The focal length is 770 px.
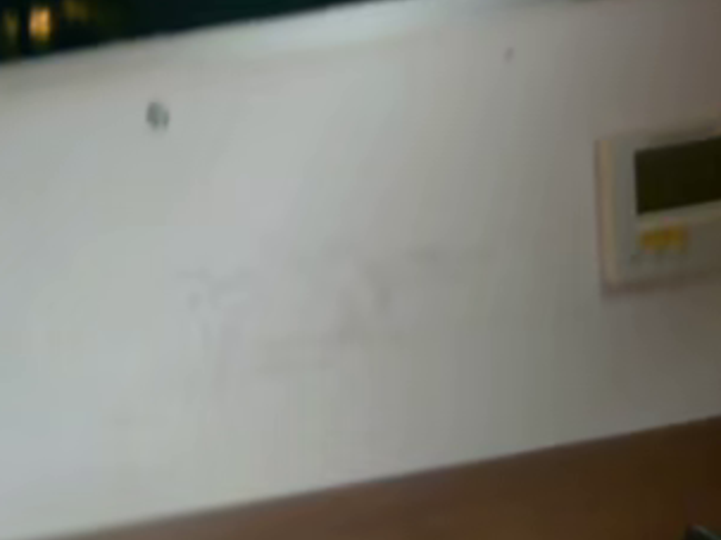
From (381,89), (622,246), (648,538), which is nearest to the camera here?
(648,538)

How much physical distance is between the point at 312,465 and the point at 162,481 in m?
0.131

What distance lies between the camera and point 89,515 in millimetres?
635

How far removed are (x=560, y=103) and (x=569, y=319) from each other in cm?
18.1

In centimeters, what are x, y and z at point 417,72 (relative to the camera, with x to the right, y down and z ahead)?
(4.2, -15.4, 62.1)

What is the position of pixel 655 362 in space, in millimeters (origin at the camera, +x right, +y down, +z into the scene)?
(253, 82, 715)

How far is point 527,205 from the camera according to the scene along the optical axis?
2.170 ft

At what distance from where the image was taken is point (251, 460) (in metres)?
0.656

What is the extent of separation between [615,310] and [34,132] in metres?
0.502

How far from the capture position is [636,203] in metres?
0.664

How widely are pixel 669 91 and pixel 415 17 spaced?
0.216 metres

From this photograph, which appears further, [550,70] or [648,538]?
[550,70]

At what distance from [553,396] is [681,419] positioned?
12.4 centimetres

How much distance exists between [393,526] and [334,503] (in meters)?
0.066

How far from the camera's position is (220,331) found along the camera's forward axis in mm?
628

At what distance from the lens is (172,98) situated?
0.586 m

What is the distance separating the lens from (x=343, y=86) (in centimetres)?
61.2

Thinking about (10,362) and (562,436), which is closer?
(10,362)

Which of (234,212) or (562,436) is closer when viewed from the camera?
(234,212)

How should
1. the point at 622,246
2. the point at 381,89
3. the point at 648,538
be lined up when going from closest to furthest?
the point at 648,538, the point at 381,89, the point at 622,246

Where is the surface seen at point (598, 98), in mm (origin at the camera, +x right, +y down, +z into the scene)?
(186, -136, 655)

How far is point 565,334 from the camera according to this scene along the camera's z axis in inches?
27.23

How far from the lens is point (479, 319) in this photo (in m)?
0.673
